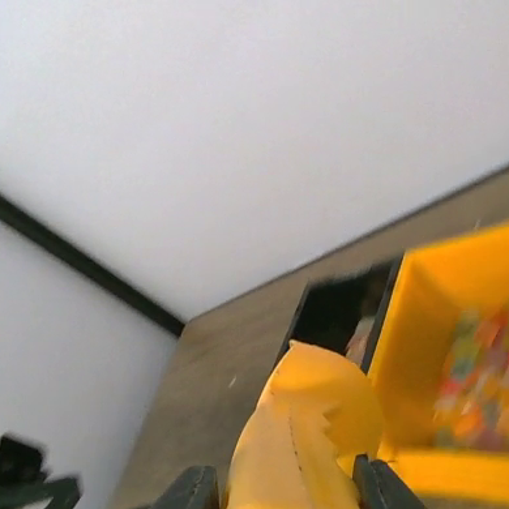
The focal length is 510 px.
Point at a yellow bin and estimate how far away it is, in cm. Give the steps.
Position in the image: (488, 268)
Edge pixels: (459, 238), (467, 496)
Span in the image = √((467 − 459)² + (496 − 238)²) = 258 px
True span ≈ 18.4 cm
Distance = focal length × true span ÷ span in the image = 510 × 18.4 ÷ 258 = 36.4 cm
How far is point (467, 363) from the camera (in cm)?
39.0
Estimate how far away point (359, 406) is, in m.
0.137
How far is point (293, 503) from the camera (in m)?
0.078
